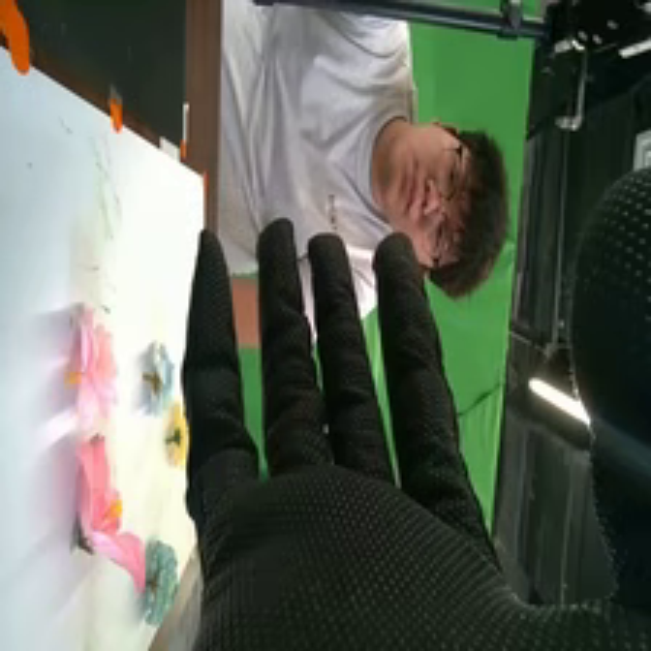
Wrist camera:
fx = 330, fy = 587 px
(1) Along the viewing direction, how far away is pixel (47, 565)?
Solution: approximately 20.2 cm
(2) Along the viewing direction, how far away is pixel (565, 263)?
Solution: approximately 249.4 cm
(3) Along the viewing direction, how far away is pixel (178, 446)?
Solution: approximately 36.2 cm
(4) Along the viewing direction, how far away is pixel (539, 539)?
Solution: approximately 242.3 cm
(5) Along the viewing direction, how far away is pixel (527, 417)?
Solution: approximately 267.8 cm
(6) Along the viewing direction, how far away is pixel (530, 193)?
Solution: approximately 297.5 cm
